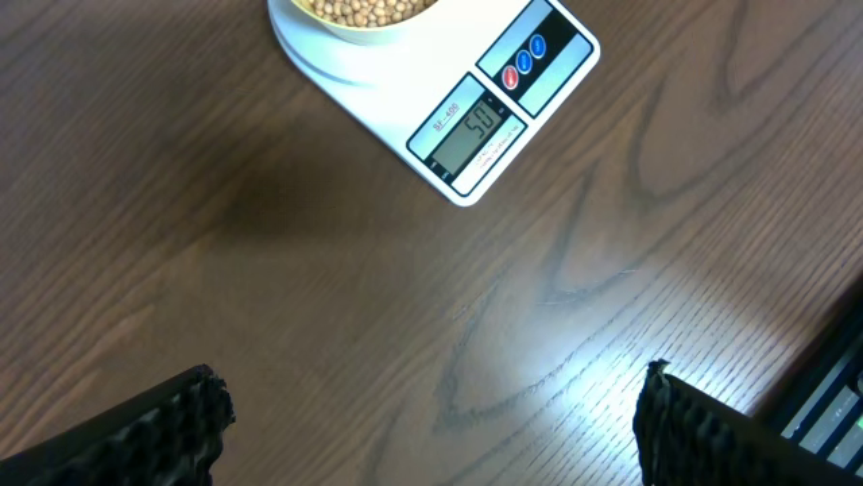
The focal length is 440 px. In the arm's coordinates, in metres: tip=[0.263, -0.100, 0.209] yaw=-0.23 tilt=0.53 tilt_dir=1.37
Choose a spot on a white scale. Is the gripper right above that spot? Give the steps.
White scale: pixel (456, 89)
Where the gripper would land: (439, 314)
Gap right in the image ~ 0.011 m
Gap up in the image ~ 0.152 m
Image right, in the arm's axes = (cos(yaw), sin(yaw)) = (cos(-0.23), sin(-0.23)) = (0.974, -0.228)
Image up, in the arm's axes = (-sin(yaw), cos(yaw)) = (0.228, 0.974)
Move = gap right * image right + gap up * image up = 0.011 * (0.974, -0.228) + 0.152 * (0.228, 0.974) = (0.045, 0.146) m
New position = tip + move = (0.263, -0.100) + (0.045, 0.146) = (0.308, 0.046) m
Length of the move = sqrt(0.045**2 + 0.146**2) = 0.153 m
Lined up (within 0.02 m)? 0.153 >= 0.02, so no
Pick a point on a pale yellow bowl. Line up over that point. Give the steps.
Pale yellow bowl: pixel (367, 35)
Where the gripper would land: (439, 314)
Gap right in the image ~ -0.041 m
Gap up in the image ~ 0.164 m
Image right, in the arm's axes = (cos(yaw), sin(yaw)) = (cos(-0.23), sin(-0.23)) = (0.974, -0.228)
Image up, in the arm's axes = (-sin(yaw), cos(yaw)) = (0.228, 0.974)
Move = gap right * image right + gap up * image up = -0.041 * (0.974, -0.228) + 0.164 * (0.228, 0.974) = (-0.003, 0.169) m
New position = tip + move = (0.263, -0.100) + (-0.003, 0.169) = (0.260, 0.069) m
Length of the move = sqrt((-0.003)**2 + 0.169**2) = 0.169 m
Lined up before the move (within 0.02 m)? 0.169 >= 0.02, so no
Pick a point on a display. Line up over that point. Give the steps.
Display: pixel (480, 122)
Where the gripper would land: (439, 314)
Gap right in the image ~ 0.028 m
Gap up in the image ~ 0.132 m
Image right, in the arm's axes = (cos(yaw), sin(yaw)) = (cos(-0.23), sin(-0.23)) = (0.974, -0.228)
Image up, in the arm's axes = (-sin(yaw), cos(yaw)) = (0.228, 0.974)
Move = gap right * image right + gap up * image up = 0.028 * (0.974, -0.228) + 0.132 * (0.228, 0.974) = (0.057, 0.122) m
New position = tip + move = (0.263, -0.100) + (0.057, 0.122) = (0.320, 0.022) m
Length of the move = sqrt(0.057**2 + 0.122**2) = 0.135 m
Lined up before the move (within 0.02 m)? 0.135 >= 0.02, so no
